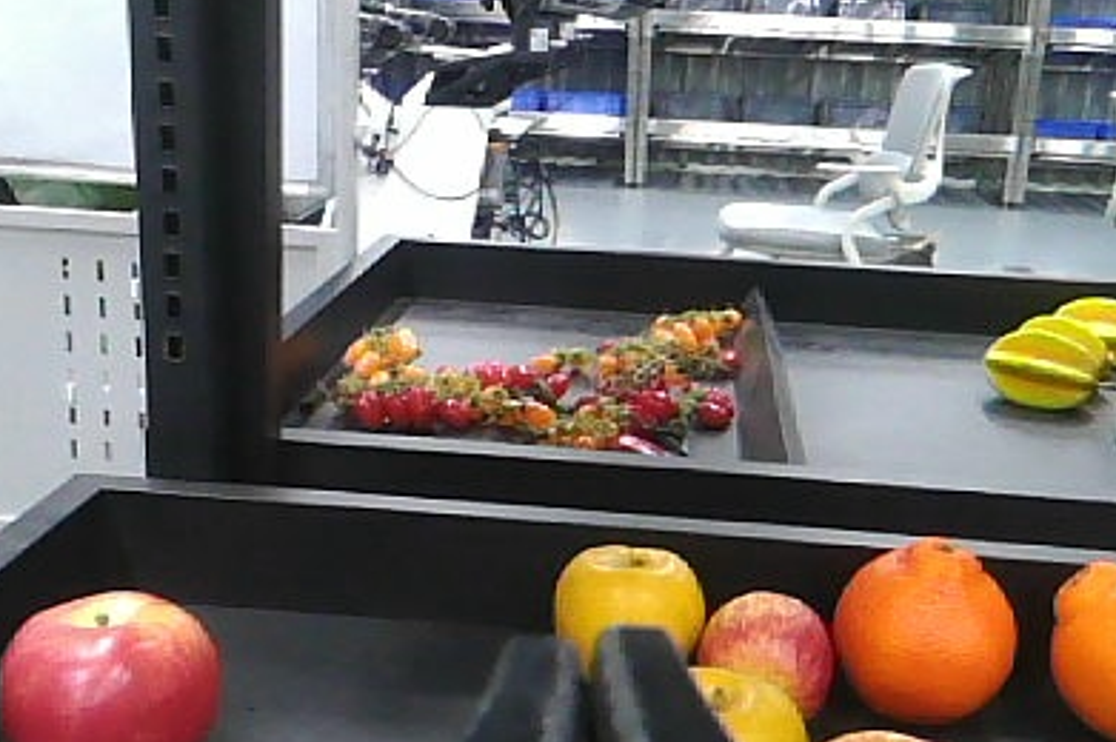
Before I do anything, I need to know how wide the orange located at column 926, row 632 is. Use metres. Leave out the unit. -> 0.091
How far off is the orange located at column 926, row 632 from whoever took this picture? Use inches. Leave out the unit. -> 28.2
